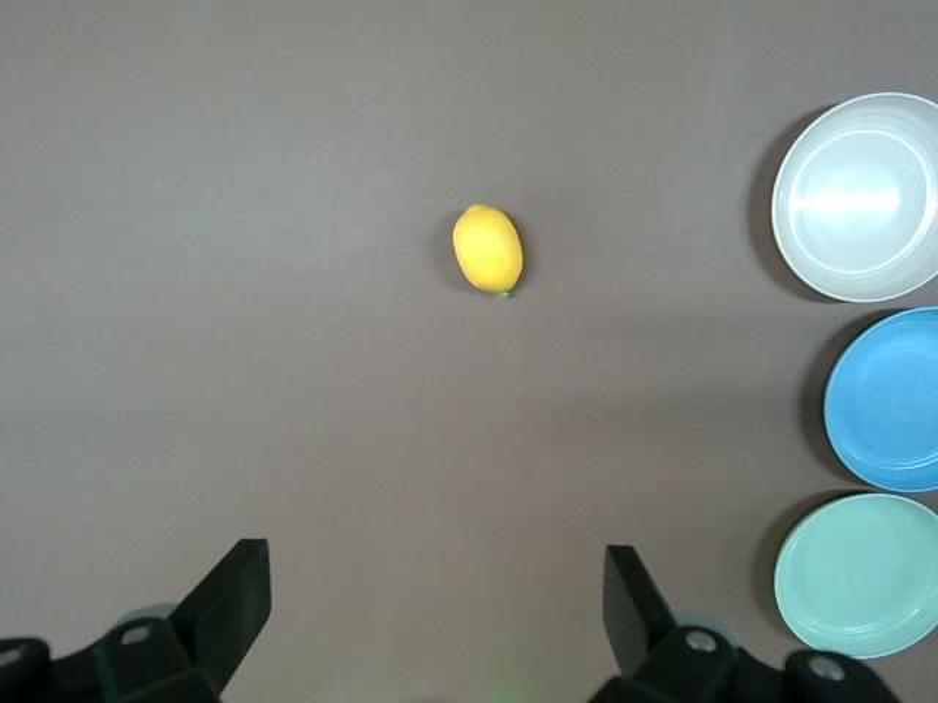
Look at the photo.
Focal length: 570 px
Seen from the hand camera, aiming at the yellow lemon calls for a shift up.
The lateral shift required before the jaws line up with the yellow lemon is 2.4 centimeters to the right.
